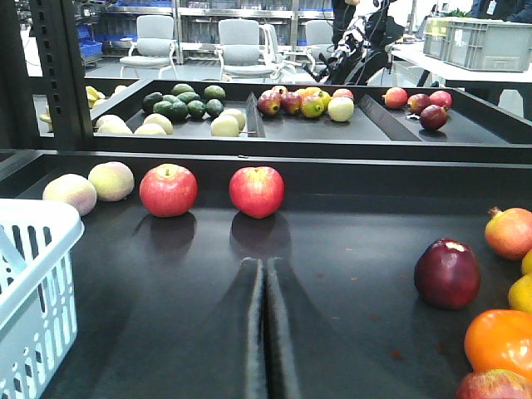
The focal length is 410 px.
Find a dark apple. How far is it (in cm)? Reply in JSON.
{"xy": [169, 186], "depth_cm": 69.3}
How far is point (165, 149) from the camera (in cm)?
92.3
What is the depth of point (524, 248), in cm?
59.2
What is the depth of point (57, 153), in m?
0.827
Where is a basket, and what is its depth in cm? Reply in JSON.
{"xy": [39, 230], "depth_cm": 43.8}
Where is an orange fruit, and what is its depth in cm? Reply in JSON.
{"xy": [509, 229], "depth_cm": 60.2}
